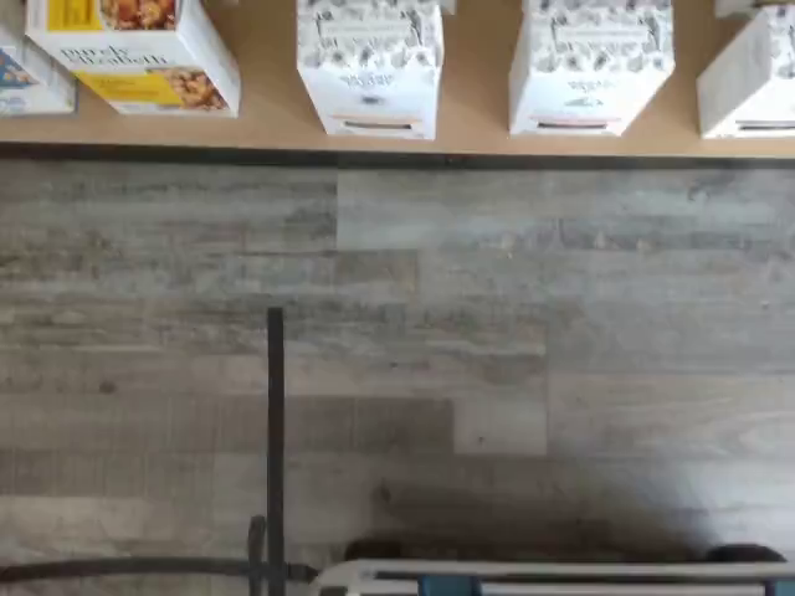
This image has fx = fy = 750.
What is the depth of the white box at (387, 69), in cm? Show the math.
Physical size: about 12.2 cm
Opposite edges: (298, 69), (441, 69)
Apparent size = 441 - 298 = 143 px
Depth = focal length * physical size / apparent size = 750 * 12.2 / 143 = 64.0 cm
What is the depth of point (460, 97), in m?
0.822
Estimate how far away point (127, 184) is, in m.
0.898
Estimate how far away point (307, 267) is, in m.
0.882
